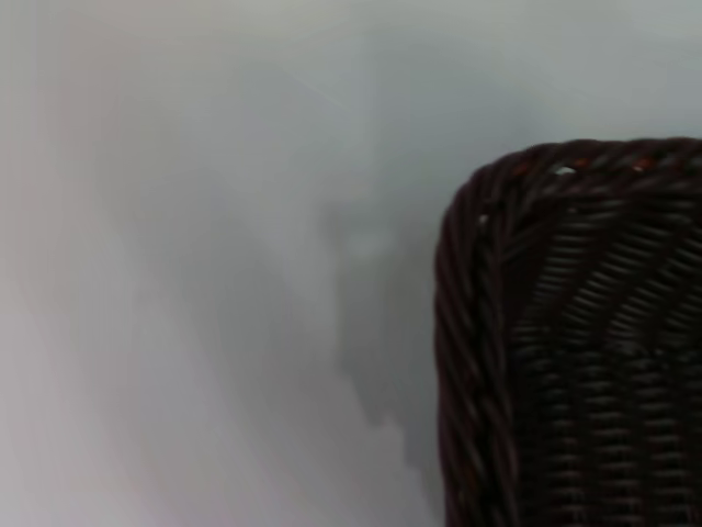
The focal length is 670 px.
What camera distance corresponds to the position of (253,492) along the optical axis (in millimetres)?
264

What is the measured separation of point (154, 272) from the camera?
27.9 cm

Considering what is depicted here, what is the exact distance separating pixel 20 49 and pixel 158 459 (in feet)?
0.606

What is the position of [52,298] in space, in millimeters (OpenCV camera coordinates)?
(-118, 13, 273)

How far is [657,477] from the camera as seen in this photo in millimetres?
285

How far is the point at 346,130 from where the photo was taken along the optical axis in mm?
305

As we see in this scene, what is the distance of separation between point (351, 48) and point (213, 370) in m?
0.162

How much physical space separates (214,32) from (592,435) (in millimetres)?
245

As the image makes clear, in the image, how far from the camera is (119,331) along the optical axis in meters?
0.273

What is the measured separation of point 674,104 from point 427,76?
128 millimetres

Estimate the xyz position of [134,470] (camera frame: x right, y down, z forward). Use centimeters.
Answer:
(-8.0, 7.8, 25.8)

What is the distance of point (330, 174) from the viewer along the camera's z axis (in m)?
0.298

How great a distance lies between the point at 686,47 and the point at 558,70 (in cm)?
7.5

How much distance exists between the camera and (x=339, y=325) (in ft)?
0.924

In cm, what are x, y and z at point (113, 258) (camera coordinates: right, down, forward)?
(-9.5, -0.3, 27.6)

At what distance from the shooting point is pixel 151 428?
264 millimetres

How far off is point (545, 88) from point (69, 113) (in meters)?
0.221

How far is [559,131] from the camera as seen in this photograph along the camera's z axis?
0.326 metres
